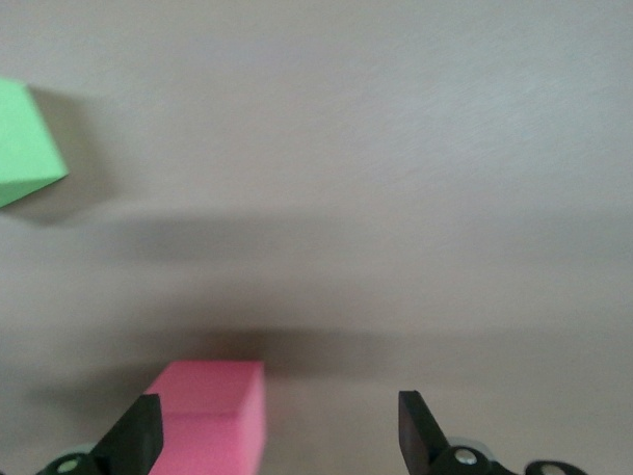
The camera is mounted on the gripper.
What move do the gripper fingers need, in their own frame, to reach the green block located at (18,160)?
The three-part move needed to put the fingertips on the green block located at (18,160) is 14.5 cm to the left, 10.2 cm up and 6.5 cm forward.
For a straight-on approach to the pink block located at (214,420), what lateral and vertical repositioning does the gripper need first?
Before approaching the pink block located at (214,420), the arm must first move 3.8 cm to the left and 3.5 cm down.
